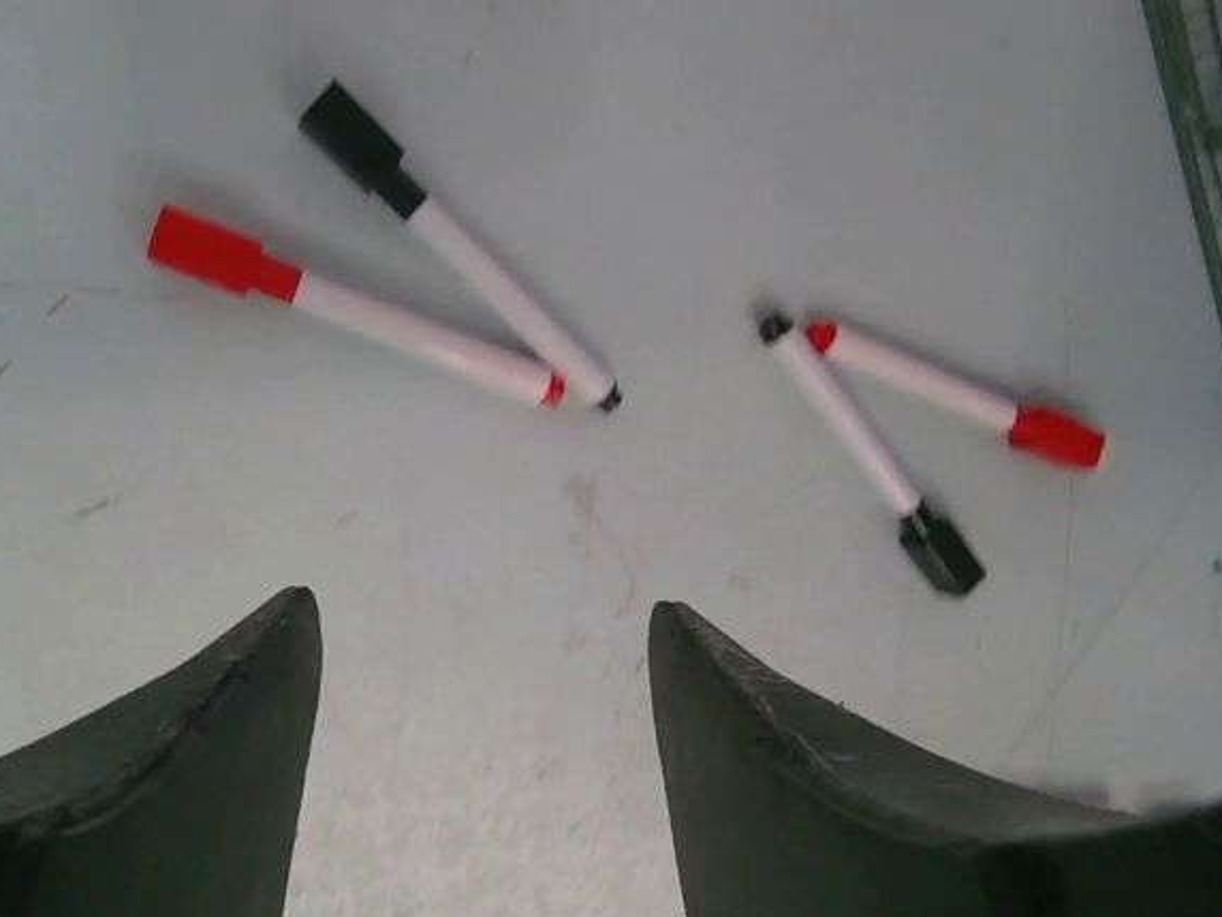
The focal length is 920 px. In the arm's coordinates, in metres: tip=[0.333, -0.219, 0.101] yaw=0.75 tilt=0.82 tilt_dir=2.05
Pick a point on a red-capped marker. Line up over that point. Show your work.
Red-capped marker: at (197, 246)
Going straight down, the gripper lands at: (383, 550)
Offset right in the picture ≈ -0.044 m
Offset up in the picture ≈ 0.073 m
Picture right, in the arm's axes = (cos(yaw), sin(yaw)) = (cos(0.75), sin(0.75)) = (0.732, 0.682)
Picture up, in the arm's axes = (-sin(yaw), cos(yaw)) = (-0.682, 0.732)
Move = offset right × picture right + offset up × picture up = -0.044 × (0.732, 0.682) + 0.073 × (-0.682, 0.732) = (-0.082, 0.023) m
Goal = tip + move = (0.333, -0.219) + (-0.082, 0.023) = (0.251, -0.196) m
Distance to move = √((-0.082)² + 0.023²) = 0.085 m
Lined up already (within 0.02 m)? 0.085 ≥ 0.02, so no
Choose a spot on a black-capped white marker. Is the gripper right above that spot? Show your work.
Black-capped white marker: at (347, 133)
Going straight down, the gripper lands at: (383, 550)
Offset right in the picture ≈ -0.009 m
Offset up in the picture ≈ 0.100 m
Picture right, in the arm's axes = (cos(yaw), sin(yaw)) = (cos(0.75), sin(0.75)) = (0.732, 0.682)
Picture up, in the arm's axes = (-sin(yaw), cos(yaw)) = (-0.682, 0.732)
Move = offset right × picture right + offset up × picture up = -0.009 × (0.732, 0.682) + 0.100 × (-0.682, 0.732) = (-0.075, 0.067) m
Goal = tip + move = (0.333, -0.219) + (-0.075, 0.067) = (0.258, -0.152) m
Distance to move = √((-0.075)² + 0.067²) = 0.101 m
Lined up (within 0.02 m)? 0.101 ≥ 0.02, so no
